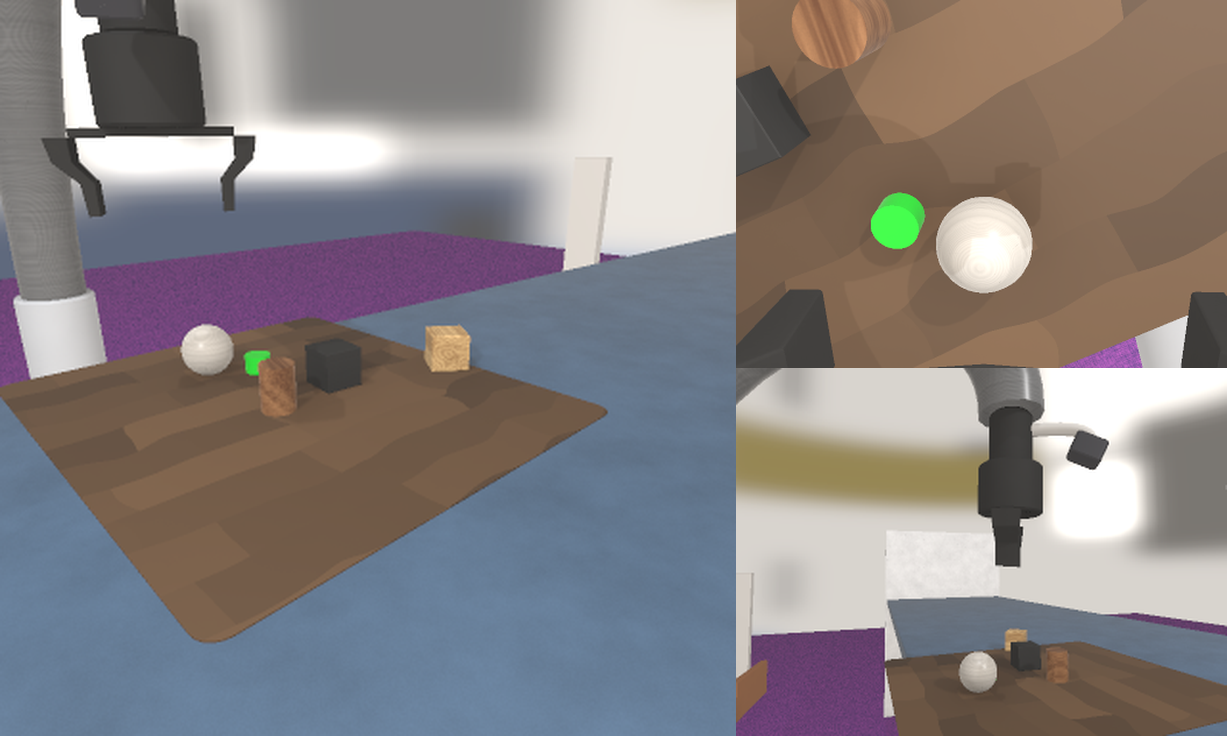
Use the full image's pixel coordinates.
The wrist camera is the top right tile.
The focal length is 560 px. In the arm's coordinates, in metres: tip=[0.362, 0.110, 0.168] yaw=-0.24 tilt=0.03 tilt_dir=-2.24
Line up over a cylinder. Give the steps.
Cylinder: at (841, 24)
Going straight down, the gripper lands at: (1024, 147)
Error right in the picture ≈ -0.064 m
Error up in the picture ≈ 0.055 m
Picture right, in the arm's axes = (cos(yaw), sin(yaw)) = (cos(-0.24), sin(-0.24)) = (0.971, -0.238)
Picture up, in the arm's axes = (-sin(yaw), cos(yaw)) = (0.238, 0.971)
Move = error right × picture right + error up × picture up = -0.064 × (0.971, -0.238) + 0.055 × (0.238, 0.971) = (-0.049, 0.069) m
New position = tip + move = (0.362, 0.110) + (-0.049, 0.069) = (0.313, 0.179) m
Length of the move = √((-0.049)² + 0.069²) = 0.085 m
Lined up to begin with (within 0.02 m)? 0.085 ≥ 0.02, so no
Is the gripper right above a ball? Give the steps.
Ball: at (984, 245)
Going straight down, the gripper lands at: (1024, 147)
Error right in the picture ≈ -0.015 m
Error up in the picture ≈ -0.030 m
Picture right, in the arm's axes = (cos(yaw), sin(yaw)) = (cos(-0.24), sin(-0.24)) = (0.971, -0.238)
Picture up, in the arm's axes = (-sin(yaw), cos(yaw)) = (0.238, 0.971)
Move = error right × picture right + error up × picture up = -0.015 × (0.971, -0.238) + (-0.030) × (0.238, 0.971) = (-0.022, -0.026) m
New position = tip + move = (0.362, 0.110) + (-0.022, -0.026) = (0.340, 0.084) m
Length of the move = √((-0.022)² + (-0.026)²) = 0.034 m
Lined up (within 0.02 m)? 0.034 ≥ 0.02, so no
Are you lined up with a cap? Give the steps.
Cap: at (898, 220)
Going straight down, the gripper lands at: (1024, 147)
Error right in the picture ≈ -0.056 m
Error up in the picture ≈ -0.030 m
Picture right, in the arm's axes = (cos(yaw), sin(yaw)) = (cos(-0.24), sin(-0.24)) = (0.971, -0.238)
Picture up, in the arm's axes = (-sin(yaw), cos(yaw)) = (0.238, 0.971)
Move = error right × picture right + error up × picture up = -0.056 × (0.971, -0.238) + (-0.030) × (0.238, 0.971) = (-0.062, -0.016) m
New position = tip + move = (0.362, 0.110) + (-0.062, -0.016) = (0.300, 0.094) m
Length of the move = √((-0.062)² + (-0.016)²) = 0.064 m
Lined up (within 0.02 m)? 0.064 ≥ 0.02, so no
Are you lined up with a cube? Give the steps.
Cube: at (738, 126)
Going straight down, the gripper lands at: (1024, 147)
Error right in the picture ≈ -0.109 m
Error up in the picture ≈ 0.018 m
Picture right, in the arm's axes = (cos(yaw), sin(yaw)) = (cos(-0.24), sin(-0.24)) = (0.971, -0.238)
Picture up, in the arm's axes = (-sin(yaw), cos(yaw)) = (0.238, 0.971)
Move = error right × picture right + error up × picture up = -0.109 × (0.971, -0.238) + 0.018 × (0.238, 0.971) = (-0.102, 0.043) m
New position = tip + move = (0.362, 0.110) + (-0.102, 0.043) = (0.260, 0.153) m
Length of the move = √((-0.102)² + 0.043²) = 0.111 m
Lined up (within 0.02 m)? 0.111 ≥ 0.02, so no
